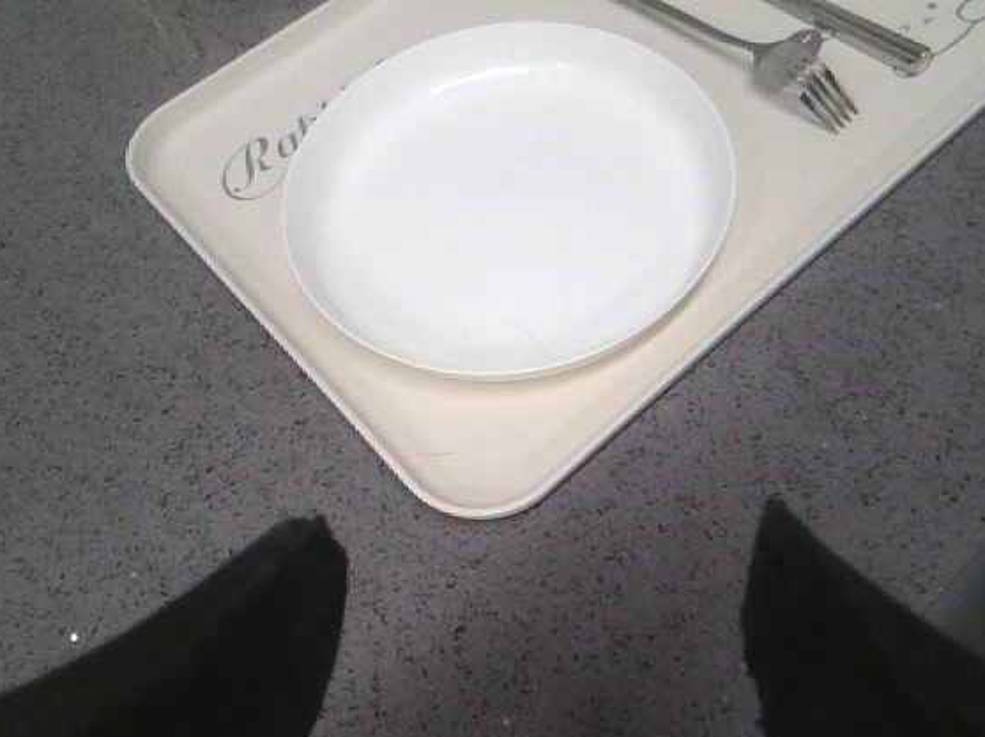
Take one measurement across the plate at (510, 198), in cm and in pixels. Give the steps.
True span ~ 18.3 cm
Edges: (288, 245), (733, 156)
Span in pixels = sqrt((733 - 288)**2 + (245 - 156)**2) = 454 px
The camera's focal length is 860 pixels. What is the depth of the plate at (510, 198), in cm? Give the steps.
Depth = focal length * true span / span in pixels = 860 * 18.3 / 454 = 34.7 cm
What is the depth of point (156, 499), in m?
0.32
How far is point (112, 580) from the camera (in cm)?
30.7
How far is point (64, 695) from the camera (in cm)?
7.2
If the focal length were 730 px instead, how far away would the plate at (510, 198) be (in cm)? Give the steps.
Depth = focal length * true span / span in pixels = 730 * 18.3 / 454 = 29.4 cm
